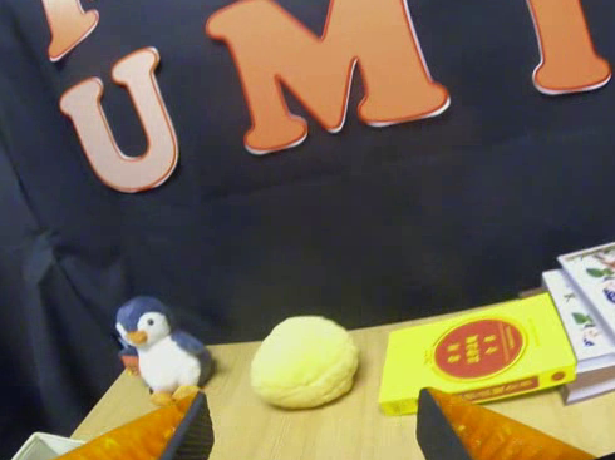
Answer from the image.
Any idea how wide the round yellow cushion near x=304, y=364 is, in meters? 0.149 meters
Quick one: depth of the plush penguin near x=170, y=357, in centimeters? 65.0 centimeters
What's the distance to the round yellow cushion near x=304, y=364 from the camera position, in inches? 21.4 inches
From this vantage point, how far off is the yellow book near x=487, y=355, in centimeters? 48.0 centimeters
